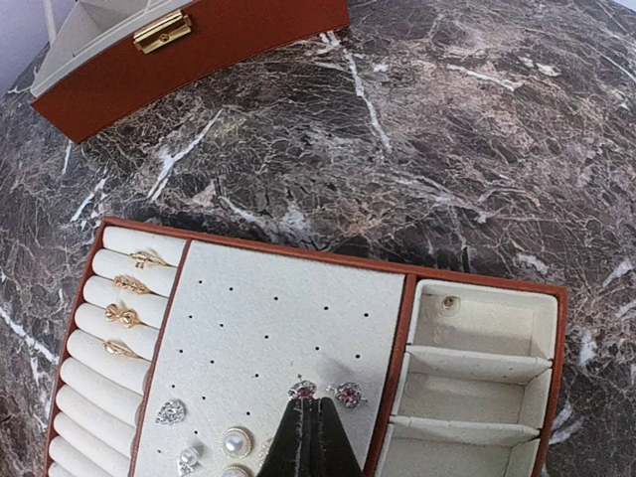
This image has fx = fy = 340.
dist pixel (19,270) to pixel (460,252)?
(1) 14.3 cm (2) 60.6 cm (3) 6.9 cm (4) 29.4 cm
4
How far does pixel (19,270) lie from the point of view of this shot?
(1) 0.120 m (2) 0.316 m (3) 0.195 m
3
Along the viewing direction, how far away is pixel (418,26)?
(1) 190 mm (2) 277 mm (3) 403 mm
1
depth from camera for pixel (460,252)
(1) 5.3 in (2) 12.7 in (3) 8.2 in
1
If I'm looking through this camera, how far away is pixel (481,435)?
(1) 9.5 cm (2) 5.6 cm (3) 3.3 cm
1
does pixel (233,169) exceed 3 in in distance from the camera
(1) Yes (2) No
1
